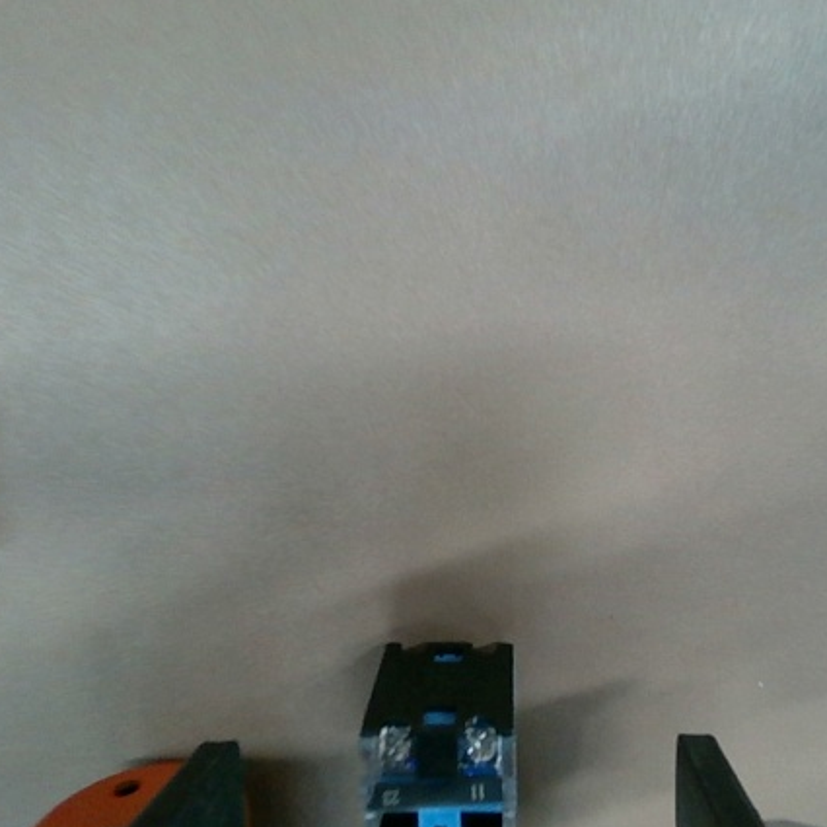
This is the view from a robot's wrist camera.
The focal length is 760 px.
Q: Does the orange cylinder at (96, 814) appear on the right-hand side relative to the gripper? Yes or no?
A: No
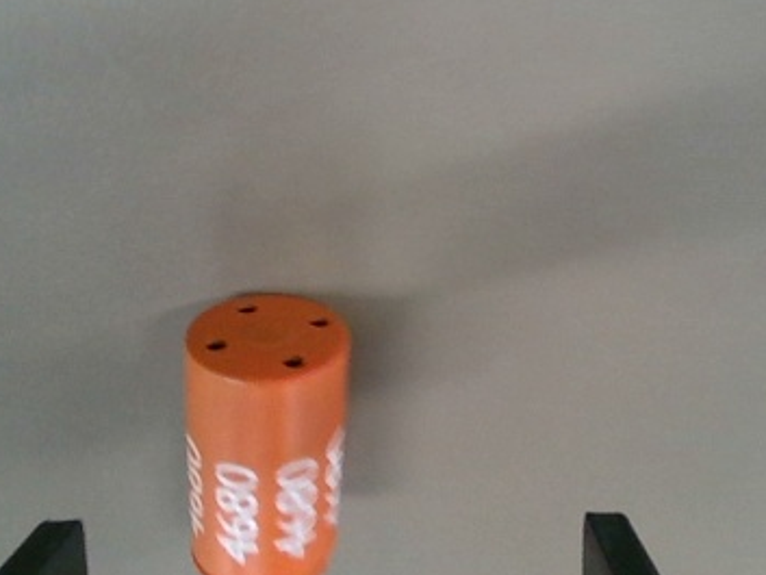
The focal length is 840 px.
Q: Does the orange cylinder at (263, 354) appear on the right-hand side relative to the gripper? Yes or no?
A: No
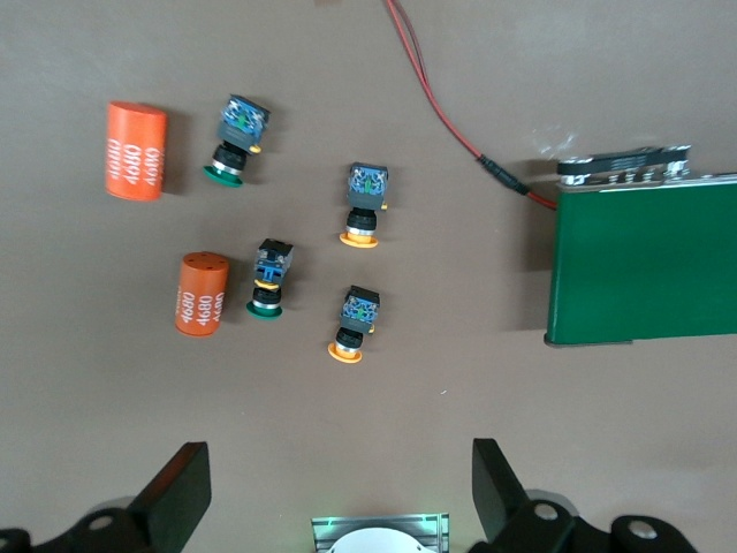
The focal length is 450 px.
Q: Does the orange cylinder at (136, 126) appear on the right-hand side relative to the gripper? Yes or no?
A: No
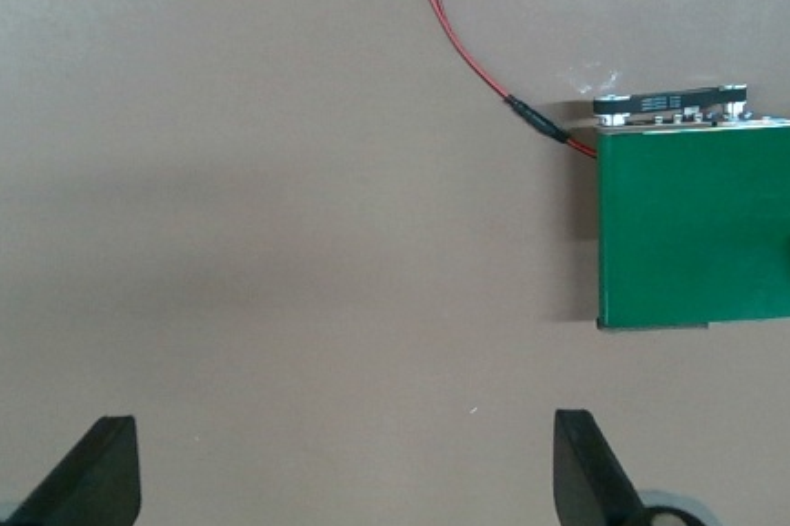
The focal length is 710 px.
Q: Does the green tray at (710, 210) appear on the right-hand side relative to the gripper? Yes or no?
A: Yes
